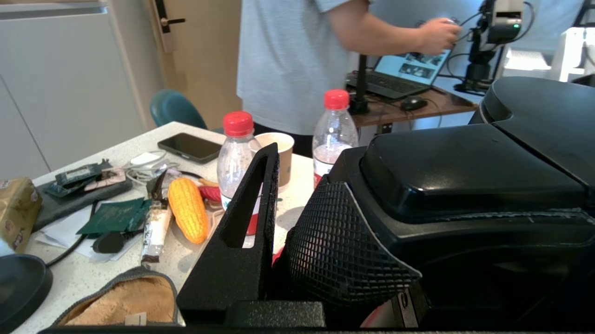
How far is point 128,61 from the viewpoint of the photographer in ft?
5.748

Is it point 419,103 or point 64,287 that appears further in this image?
point 419,103

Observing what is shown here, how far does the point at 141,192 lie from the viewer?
1.857ft

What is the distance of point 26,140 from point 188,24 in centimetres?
125.6

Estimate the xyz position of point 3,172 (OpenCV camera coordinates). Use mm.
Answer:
(-1328, 4, 1343)

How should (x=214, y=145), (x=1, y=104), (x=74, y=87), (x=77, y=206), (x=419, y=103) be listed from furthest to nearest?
1. (x=74, y=87)
2. (x=1, y=104)
3. (x=419, y=103)
4. (x=214, y=145)
5. (x=77, y=206)

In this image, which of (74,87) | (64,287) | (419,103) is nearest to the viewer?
(64,287)

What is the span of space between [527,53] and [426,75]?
1.895 feet

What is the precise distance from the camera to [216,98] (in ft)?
8.102

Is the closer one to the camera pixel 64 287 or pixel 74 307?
pixel 74 307

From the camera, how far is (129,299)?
1.078ft

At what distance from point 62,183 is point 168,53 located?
182.6 cm

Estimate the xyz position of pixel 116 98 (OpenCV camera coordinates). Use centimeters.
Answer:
(-106.1, -43.0, 174.9)

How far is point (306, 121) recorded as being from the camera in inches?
33.57

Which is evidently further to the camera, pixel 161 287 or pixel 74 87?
pixel 74 87

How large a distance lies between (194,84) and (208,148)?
5.934ft

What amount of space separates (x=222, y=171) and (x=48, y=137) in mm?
1621

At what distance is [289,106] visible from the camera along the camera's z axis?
0.827 m

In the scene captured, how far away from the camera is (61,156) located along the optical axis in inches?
60.79

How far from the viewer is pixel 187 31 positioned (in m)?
2.137

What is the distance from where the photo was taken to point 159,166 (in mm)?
591

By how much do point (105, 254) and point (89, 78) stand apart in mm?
1547

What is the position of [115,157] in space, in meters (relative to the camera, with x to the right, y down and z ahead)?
(-0.416, -0.031, 0.683)
